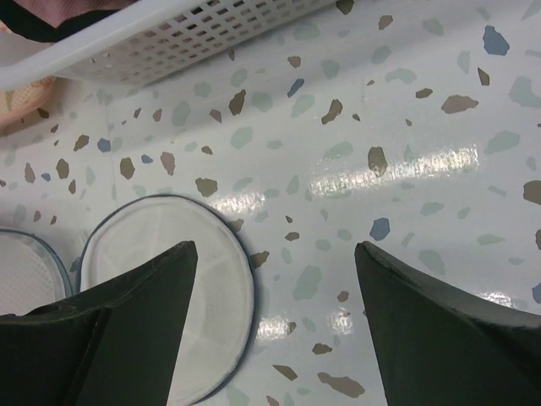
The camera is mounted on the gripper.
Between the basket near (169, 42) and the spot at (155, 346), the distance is 183 mm.
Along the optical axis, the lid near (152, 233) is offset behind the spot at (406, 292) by 178 mm.
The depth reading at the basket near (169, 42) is 207 mm.
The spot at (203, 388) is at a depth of 251 mm.
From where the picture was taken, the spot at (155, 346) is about 102 mm away.
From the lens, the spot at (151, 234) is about 270 mm away.
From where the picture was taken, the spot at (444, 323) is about 71 mm away.
